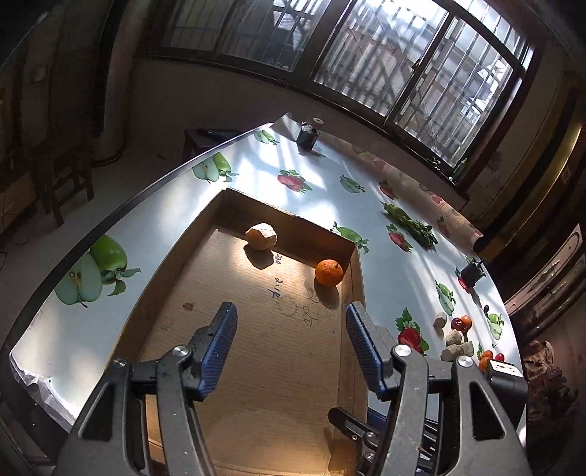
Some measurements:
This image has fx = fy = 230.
1. Which one is farther, camera-wise: the beige chunk at [261, 236] or the spot at [202, 293]?
The beige chunk at [261, 236].
2. Which one is farther, camera-wise: the dark jar at [307, 136] or the shallow cardboard tray at [269, 354]?
The dark jar.
3. Which one is farther, camera-wise: the spot at [394, 355] or the spot at [345, 255]?
The spot at [345, 255].
4. Which one is farther, camera-wise: the spot at [364, 392] or the spot at [233, 88]?
The spot at [233, 88].
5. At what distance from the camera does the spot at [419, 152] appear? Round it.
Roughly 120 cm.
